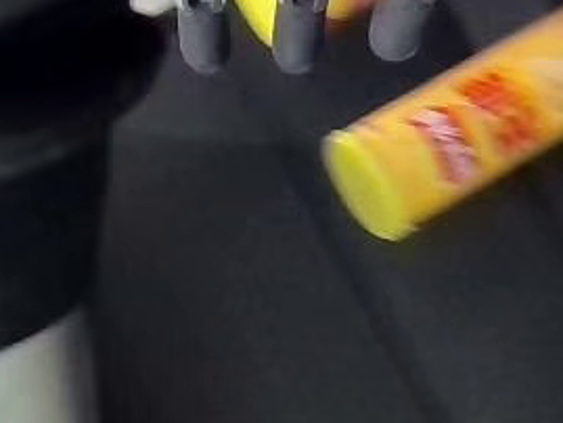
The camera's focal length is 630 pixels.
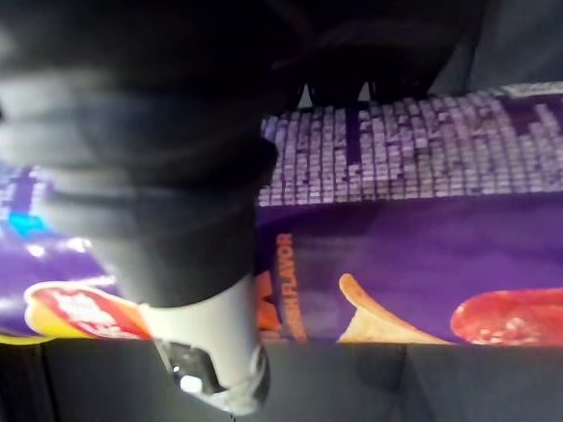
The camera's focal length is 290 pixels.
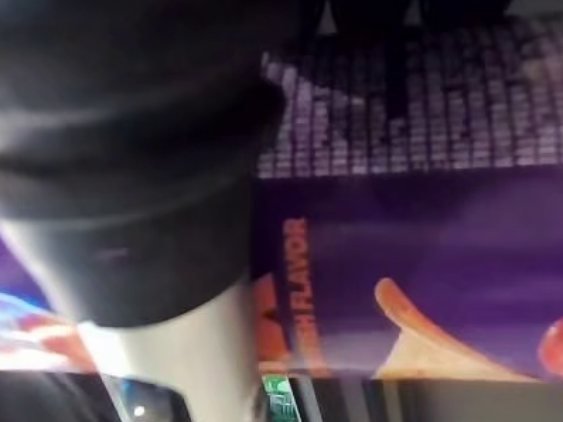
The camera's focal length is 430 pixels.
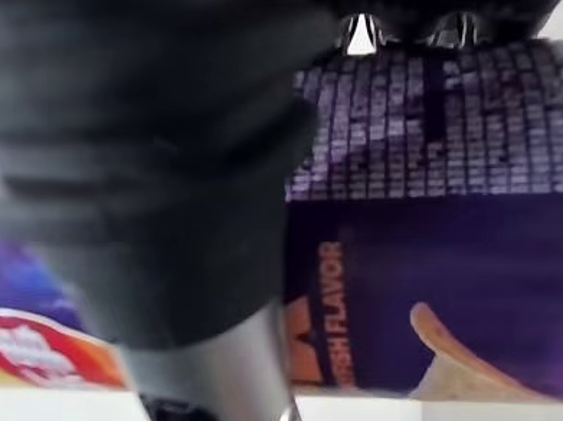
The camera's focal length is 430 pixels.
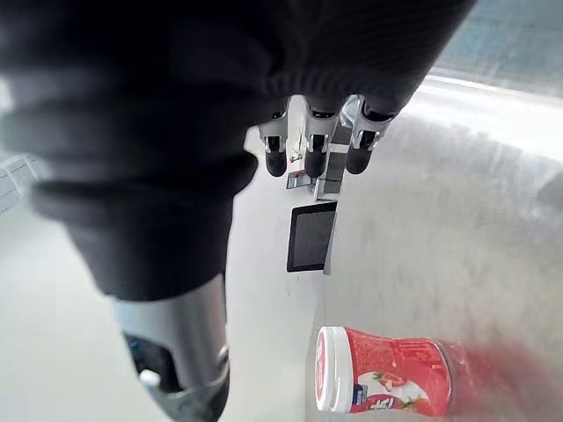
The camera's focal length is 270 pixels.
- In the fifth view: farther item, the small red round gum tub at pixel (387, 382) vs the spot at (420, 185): The spot at (420, 185)
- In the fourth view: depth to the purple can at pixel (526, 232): 2.5 in
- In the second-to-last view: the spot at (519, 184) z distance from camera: 2.6 in
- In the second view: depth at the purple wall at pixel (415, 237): 2.7 in
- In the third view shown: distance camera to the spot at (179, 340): 2.6 in
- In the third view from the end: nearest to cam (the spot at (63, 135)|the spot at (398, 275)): The spot at (63, 135)
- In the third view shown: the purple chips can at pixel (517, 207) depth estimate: 2.6 in
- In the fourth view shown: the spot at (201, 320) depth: 2.5 in
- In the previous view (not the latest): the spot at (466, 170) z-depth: 2.7 in
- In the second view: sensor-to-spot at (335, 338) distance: 3.1 in
